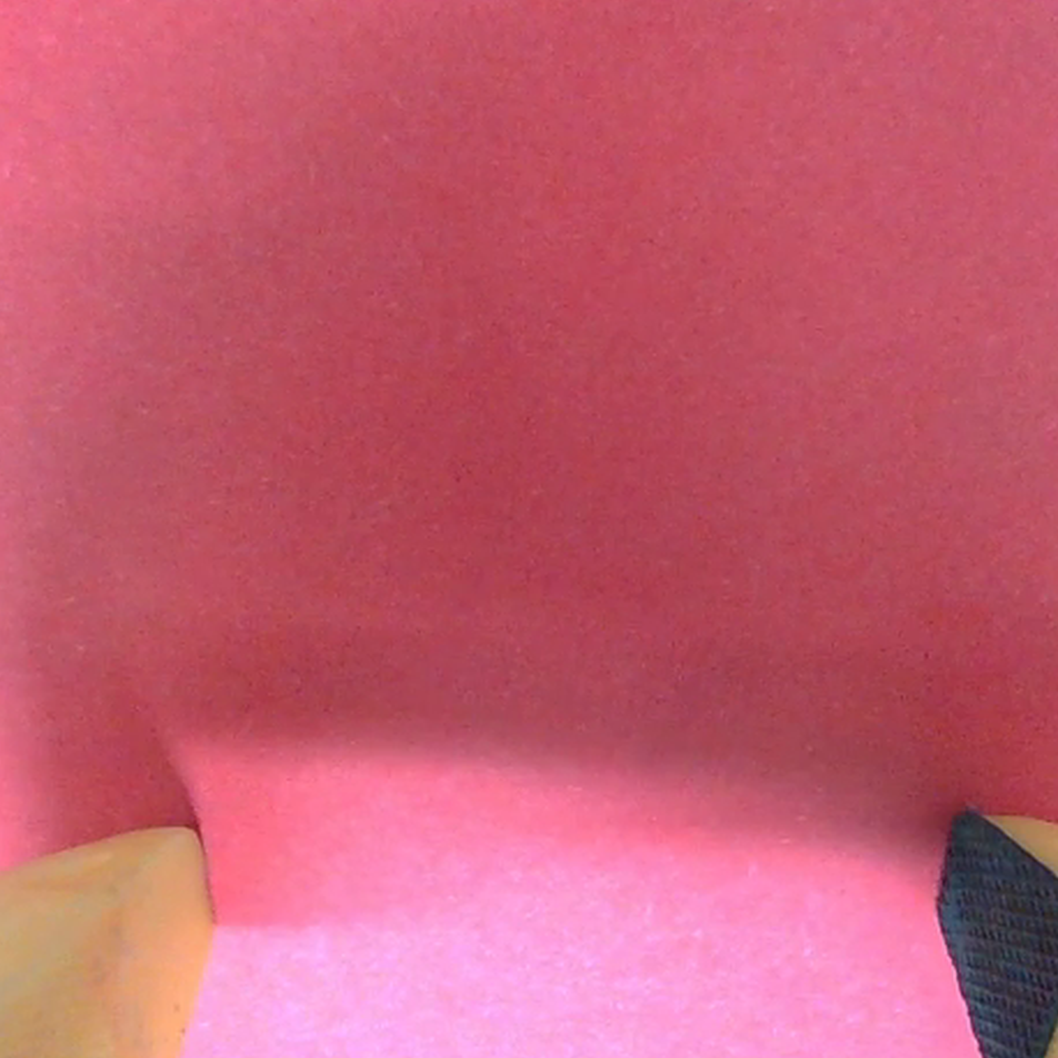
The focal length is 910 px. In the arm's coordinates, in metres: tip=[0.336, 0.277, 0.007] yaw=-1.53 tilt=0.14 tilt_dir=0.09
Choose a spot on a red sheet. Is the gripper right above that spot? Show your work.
Red sheet: pixel (555, 451)
Going straight down, the gripper lands at: (582, 862)
Gap right in the image ≈ -0.001 m
Gap up in the image ≈ 0.044 m
Image right, in the arm's axes = (cos(yaw), sin(yaw)) = (cos(-1.53), sin(-1.53)) = (0.041, -0.999)
Image up, in the arm's axes = (-sin(yaw), cos(yaw)) = (0.999, 0.041)
Move = gap right · image right + gap up · image up = -0.001 · (0.041, -0.999) + 0.044 · (0.999, 0.041) = (0.044, 0.003) m
Goal = tip + move = (0.336, 0.277) + (0.044, 0.003) = (0.380, 0.280) m
Length of the move = √(0.044² + 0.003²) = 0.044 m
Lined up (within 0.02 m)? 0.044 ≥ 0.02, so no
